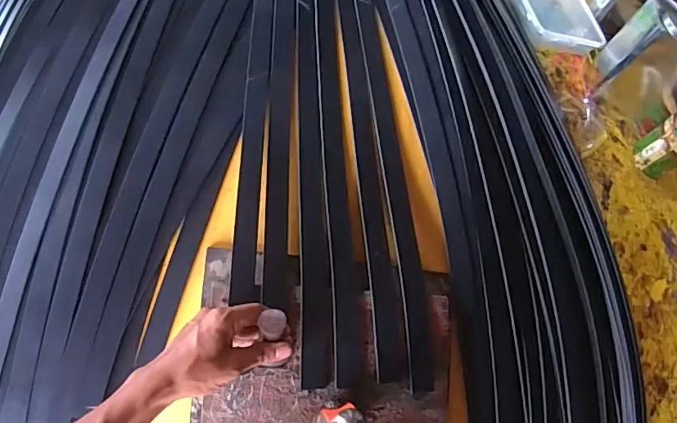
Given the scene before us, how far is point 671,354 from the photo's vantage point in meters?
0.67

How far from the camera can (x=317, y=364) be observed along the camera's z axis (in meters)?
0.52

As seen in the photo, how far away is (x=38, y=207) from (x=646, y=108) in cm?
98.6

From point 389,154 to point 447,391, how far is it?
12.17 inches

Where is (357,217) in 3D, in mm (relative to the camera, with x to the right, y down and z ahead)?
(23, 7, 619)

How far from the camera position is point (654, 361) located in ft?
2.16

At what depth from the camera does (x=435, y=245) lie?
2.048ft

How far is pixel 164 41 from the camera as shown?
659 mm

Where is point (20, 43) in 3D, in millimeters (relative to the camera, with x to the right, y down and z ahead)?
(-446, -274, 609)

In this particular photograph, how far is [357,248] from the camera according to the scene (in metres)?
0.60

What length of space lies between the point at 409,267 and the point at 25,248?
1.518 ft

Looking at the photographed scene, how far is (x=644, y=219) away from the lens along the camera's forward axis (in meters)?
0.74

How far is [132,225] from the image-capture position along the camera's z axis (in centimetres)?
56.2

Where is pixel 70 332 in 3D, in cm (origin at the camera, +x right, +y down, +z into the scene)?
(-30.1, 12.9, 49.8)

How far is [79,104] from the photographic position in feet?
1.95
